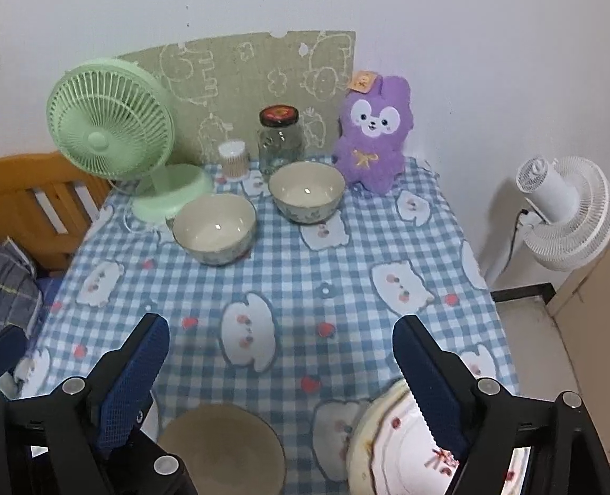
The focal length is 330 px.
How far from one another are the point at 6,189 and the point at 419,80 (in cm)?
108.6

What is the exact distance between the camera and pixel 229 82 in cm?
55.1

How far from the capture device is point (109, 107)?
1.121 ft

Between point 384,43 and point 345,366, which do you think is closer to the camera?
point 345,366

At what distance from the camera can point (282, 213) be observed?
569mm

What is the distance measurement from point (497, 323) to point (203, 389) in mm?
411

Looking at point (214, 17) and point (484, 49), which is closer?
point (214, 17)

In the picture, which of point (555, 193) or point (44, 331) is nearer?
point (44, 331)

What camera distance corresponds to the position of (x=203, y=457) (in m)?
0.268

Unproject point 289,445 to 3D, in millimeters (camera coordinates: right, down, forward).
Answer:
(-14, 221, 317)

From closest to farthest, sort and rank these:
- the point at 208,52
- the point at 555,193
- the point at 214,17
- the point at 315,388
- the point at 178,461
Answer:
the point at 178,461
the point at 315,388
the point at 214,17
the point at 208,52
the point at 555,193

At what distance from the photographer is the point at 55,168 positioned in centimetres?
60.0

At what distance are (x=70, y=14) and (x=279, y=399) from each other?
74.6 centimetres

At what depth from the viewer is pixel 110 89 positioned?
329mm

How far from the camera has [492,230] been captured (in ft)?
2.945

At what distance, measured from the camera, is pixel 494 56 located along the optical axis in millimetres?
509

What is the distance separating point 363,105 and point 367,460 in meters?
0.536

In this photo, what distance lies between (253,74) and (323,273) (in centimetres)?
38.5

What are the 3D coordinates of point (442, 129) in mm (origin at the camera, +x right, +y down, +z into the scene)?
(310, -256, 646)

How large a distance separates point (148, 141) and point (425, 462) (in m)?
0.531

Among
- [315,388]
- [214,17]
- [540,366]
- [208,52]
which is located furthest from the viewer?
[540,366]

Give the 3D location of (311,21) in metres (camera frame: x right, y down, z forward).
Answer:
(0.019, -0.394, 0.473)

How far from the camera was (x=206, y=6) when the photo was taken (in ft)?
1.417
